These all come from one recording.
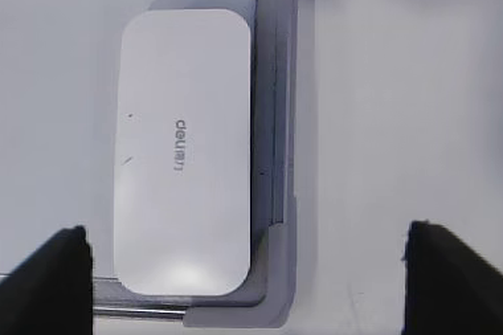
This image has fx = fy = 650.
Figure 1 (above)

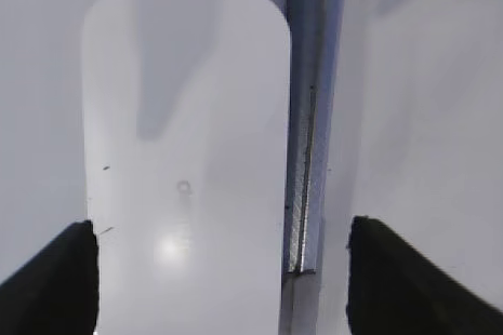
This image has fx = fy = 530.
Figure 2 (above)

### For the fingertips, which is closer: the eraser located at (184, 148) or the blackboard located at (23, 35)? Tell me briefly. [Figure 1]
The answer is the eraser.

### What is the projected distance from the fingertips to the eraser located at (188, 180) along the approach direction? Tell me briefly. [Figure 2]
44 mm forward.

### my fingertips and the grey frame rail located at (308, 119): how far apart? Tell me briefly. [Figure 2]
The grey frame rail located at (308, 119) is 80 mm away.

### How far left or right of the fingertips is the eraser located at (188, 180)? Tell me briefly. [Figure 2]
It comes to 9 mm left.

